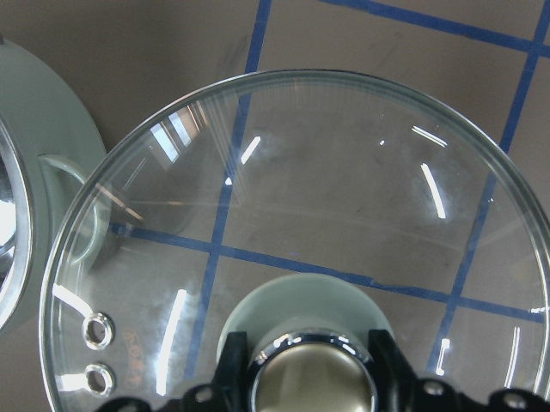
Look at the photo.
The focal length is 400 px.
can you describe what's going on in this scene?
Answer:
a clear glass lid with a round knob is right in front of the camera, with dark gripper parts around the knob at the bottom. behind it is a brownish surface crossed by blue lines in a grid. part of a pale green pot with a looped handle shows at the left edge.
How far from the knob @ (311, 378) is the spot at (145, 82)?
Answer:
The 3D distance between the spot at (145, 82) and the knob @ (311, 378) comes to 30.0 cm.
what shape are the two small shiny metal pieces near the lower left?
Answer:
they're round, like little rings.
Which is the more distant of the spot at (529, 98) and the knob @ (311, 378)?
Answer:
Of the spot at (529, 98) and the knob @ (311, 378), the more remote from the camera is the spot at (529, 98).
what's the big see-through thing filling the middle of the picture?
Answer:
a glass lid
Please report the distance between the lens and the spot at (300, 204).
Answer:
Relative to the camera, the spot at (300, 204) sits at a depth of 33.9 cm.
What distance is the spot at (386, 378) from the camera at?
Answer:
The z-distance from the camera to the spot at (386, 378) is 12.9 cm.
